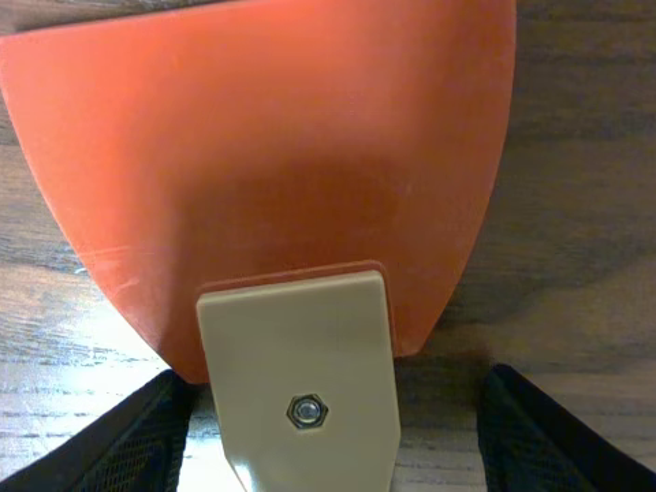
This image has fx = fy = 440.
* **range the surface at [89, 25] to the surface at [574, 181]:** 10 cm
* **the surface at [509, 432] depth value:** 8 cm
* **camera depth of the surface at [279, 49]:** 8 cm
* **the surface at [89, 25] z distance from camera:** 8 cm
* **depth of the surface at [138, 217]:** 9 cm
